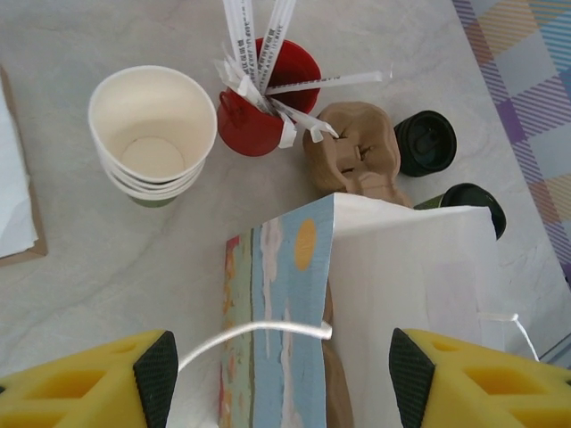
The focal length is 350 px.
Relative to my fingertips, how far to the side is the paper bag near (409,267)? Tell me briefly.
Probably 4.0 in to the right.
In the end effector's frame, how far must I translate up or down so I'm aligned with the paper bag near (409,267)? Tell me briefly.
You'd move 3.4 in down.
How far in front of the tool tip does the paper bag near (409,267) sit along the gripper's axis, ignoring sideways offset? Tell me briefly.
I'd say 6.4 in.
